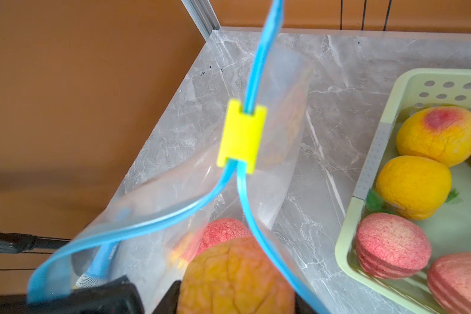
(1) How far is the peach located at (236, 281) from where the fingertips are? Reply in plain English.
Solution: Looks like 2.3 cm.
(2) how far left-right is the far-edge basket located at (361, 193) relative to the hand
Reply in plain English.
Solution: Something like 11.7 cm to the right.
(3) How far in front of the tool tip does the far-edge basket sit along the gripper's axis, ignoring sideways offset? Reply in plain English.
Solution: Approx. 10.4 cm.
